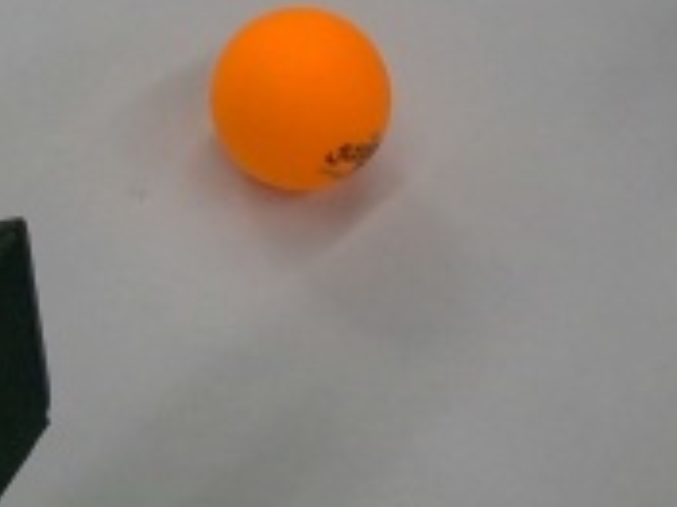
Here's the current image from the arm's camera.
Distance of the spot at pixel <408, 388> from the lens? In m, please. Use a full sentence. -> The distance from the camera to the spot at pixel <408, 388> is 0.180 m.
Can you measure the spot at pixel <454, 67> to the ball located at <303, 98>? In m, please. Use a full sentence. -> The spot at pixel <454, 67> and the ball located at <303, 98> sit about 0.072 m from each other.
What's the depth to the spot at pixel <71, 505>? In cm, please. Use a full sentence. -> The camera is separated from the spot at pixel <71, 505> by 15.7 cm.
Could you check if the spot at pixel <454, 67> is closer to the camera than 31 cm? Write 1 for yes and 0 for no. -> 1
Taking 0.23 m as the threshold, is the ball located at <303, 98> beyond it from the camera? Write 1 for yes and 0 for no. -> 0
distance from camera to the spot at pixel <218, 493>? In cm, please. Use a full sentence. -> The z-distance from the camera to the spot at pixel <218, 493> is 16.2 cm.
